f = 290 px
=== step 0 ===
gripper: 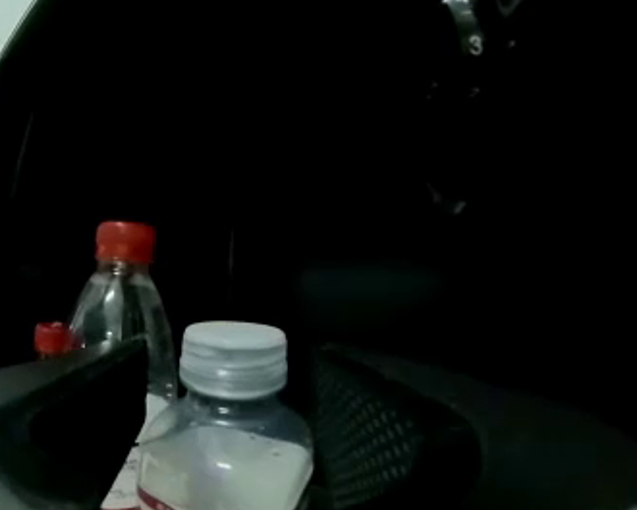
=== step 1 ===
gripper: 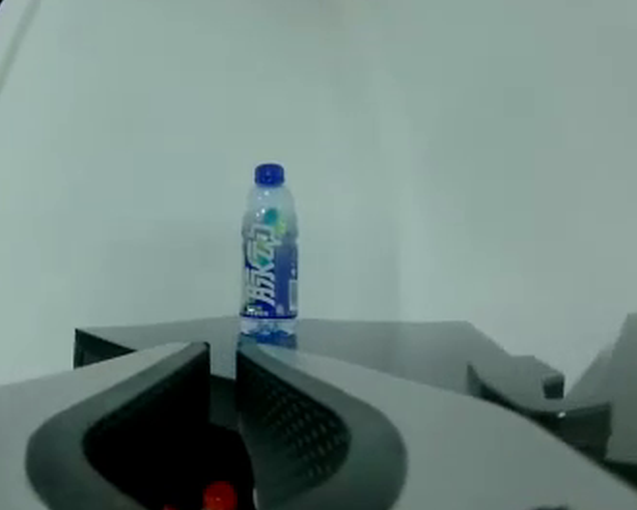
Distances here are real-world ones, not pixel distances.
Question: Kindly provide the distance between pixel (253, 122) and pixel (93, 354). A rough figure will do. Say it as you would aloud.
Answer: Sixty-one centimetres

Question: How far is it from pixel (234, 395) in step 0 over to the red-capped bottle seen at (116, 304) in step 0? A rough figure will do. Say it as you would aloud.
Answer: Eight centimetres

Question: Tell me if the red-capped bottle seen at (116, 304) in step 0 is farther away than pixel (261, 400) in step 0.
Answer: Yes

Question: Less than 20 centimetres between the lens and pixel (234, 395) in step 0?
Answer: Yes

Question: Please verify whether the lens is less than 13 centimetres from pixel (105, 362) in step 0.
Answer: Yes

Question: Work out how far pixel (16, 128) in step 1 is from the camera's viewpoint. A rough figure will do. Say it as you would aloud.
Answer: Thirty-six centimetres

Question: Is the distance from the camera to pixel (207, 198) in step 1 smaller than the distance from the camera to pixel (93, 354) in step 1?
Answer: No

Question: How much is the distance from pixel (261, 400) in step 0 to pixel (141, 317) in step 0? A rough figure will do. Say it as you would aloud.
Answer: Seven centimetres

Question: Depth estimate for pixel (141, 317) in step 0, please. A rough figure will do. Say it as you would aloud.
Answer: Twelve centimetres

